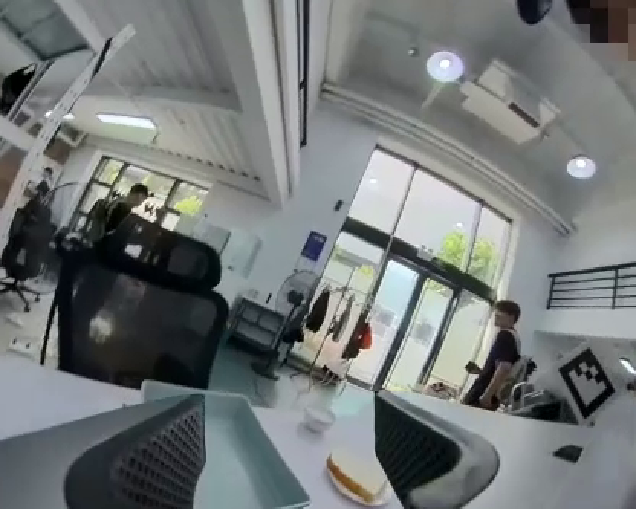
[request] ok so the spot at (193, 110) and the spot at (396, 219), which one is further away from the camera in this shot
[reply] The spot at (396, 219).
[request] what is distance of the pan at (245, 462) to the camera
Give it in centimetres. No need to be exact. Spell it out.
[reply] Twenty-two centimetres.
[request] I'd like the distance from the camera to the spot at (297, 123). Give it in centimetres. No need to be exact. Spell it out.
[reply] Two hundred forty-nine centimetres.
[request] How far from the camera would you say the spot at (298, 210) is? Give it in centimetres. No need to be exact. Spell it out.
[reply] Three hundred eighty-three centimetres.
[request] For this image, is the camera closer to the spot at (291, 246) or not, when compared with the spot at (197, 119)?
[reply] No.
[request] Quick one: depth of the spot at (369, 149)? Give it in centimetres. No need to be exact. Spell it out.
[reply] Four hundred twenty centimetres.
